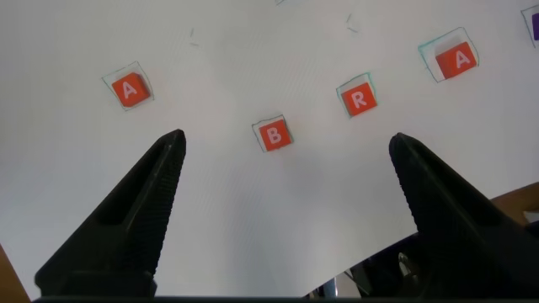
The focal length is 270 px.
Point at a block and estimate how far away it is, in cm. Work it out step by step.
Location: (456, 60)
Opposite edges: (450, 49), (462, 71)
Size in pixels = sqrt((462 - 450)^2 + (71 - 49)^2) = 25 px
True size: about 2.8 cm
Depth = focal length * true size / size in pixels = 270 * 2.8 / 25 = 30.2 cm
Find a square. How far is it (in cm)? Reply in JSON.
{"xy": [439, 46], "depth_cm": 31.6}
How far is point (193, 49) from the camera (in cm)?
32.1
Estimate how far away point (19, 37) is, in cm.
32.4
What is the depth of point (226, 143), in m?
0.330
